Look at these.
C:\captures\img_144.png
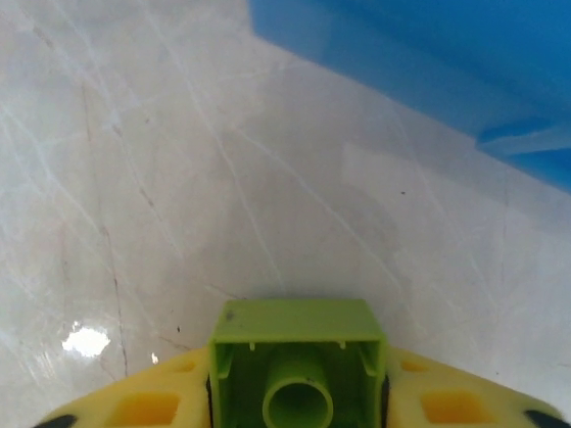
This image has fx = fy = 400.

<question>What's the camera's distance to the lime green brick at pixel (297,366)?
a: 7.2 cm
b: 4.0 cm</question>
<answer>a</answer>
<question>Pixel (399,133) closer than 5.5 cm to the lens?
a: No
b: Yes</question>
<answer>a</answer>
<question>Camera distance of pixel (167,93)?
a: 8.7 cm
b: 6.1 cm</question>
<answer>a</answer>
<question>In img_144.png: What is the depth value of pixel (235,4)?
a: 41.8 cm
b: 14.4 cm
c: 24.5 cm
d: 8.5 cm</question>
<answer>d</answer>
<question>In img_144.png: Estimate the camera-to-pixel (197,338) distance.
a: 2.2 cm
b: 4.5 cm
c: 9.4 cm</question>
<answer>c</answer>
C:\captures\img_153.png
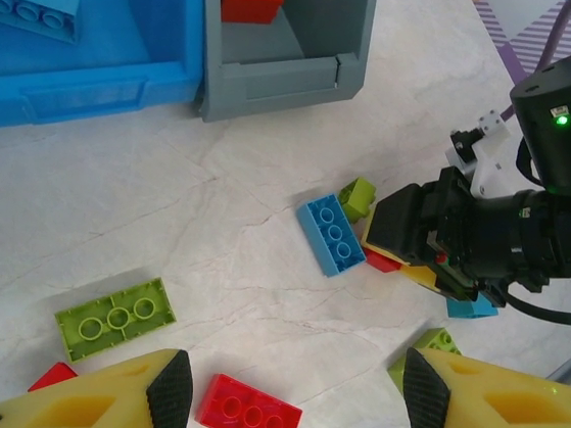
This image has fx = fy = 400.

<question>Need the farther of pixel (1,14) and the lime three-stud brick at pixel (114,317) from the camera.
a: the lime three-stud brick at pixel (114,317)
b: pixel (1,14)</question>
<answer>b</answer>
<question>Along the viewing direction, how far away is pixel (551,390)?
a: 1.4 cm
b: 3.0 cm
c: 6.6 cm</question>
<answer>c</answer>
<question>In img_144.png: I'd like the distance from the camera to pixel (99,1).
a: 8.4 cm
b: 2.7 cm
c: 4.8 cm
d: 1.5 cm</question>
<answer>a</answer>
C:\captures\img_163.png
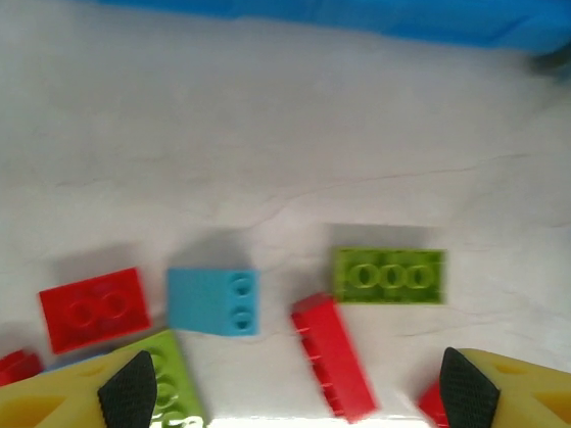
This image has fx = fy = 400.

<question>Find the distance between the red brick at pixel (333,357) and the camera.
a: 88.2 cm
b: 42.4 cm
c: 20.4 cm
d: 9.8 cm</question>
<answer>c</answer>
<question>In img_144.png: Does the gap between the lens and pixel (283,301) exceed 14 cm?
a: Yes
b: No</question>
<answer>b</answer>
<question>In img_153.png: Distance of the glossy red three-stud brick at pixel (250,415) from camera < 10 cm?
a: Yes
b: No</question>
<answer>b</answer>
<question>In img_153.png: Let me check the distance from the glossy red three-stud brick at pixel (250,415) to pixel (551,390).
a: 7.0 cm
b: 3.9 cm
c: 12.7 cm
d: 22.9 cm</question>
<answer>d</answer>
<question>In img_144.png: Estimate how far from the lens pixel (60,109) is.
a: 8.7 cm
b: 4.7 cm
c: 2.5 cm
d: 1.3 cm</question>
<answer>a</answer>
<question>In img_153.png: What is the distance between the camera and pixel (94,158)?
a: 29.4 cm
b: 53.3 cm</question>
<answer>a</answer>
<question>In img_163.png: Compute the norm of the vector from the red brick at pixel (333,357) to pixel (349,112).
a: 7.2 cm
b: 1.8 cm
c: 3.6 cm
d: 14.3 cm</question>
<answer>d</answer>
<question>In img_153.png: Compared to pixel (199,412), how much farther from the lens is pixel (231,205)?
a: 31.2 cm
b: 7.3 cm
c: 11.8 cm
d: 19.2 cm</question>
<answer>b</answer>
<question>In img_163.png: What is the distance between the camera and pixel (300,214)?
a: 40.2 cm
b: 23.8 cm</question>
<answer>b</answer>
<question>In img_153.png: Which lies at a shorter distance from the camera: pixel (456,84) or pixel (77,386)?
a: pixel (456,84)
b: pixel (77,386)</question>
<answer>b</answer>
